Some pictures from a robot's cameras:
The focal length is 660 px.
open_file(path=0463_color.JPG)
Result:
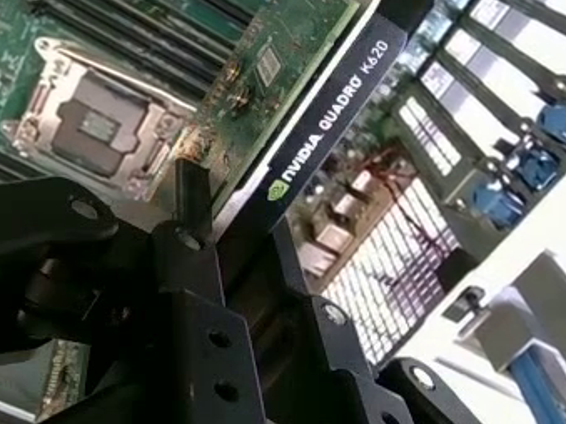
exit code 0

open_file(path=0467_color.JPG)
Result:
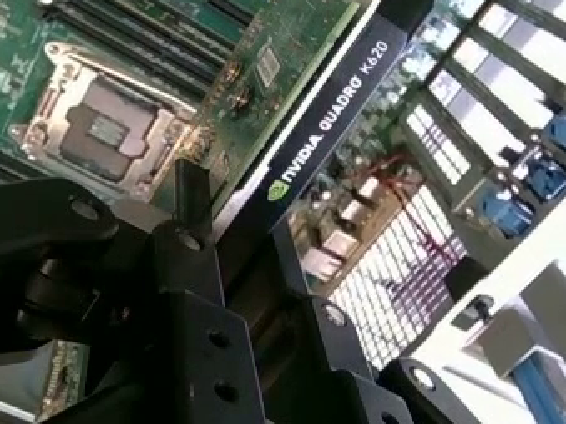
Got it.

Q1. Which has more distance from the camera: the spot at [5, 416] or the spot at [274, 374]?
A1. The spot at [5, 416].

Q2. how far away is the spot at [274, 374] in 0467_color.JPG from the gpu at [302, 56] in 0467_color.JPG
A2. Roughly 0.060m.

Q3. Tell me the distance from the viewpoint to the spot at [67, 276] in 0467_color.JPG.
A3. Roughly 0.103m.

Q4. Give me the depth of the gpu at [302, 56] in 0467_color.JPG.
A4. Roughly 0.129m.

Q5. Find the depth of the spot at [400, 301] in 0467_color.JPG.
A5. Roughly 0.334m.

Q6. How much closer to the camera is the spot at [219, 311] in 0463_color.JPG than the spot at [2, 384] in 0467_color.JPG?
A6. 0.201m.

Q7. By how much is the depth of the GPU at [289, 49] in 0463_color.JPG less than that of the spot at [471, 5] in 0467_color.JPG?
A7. 0.236m.

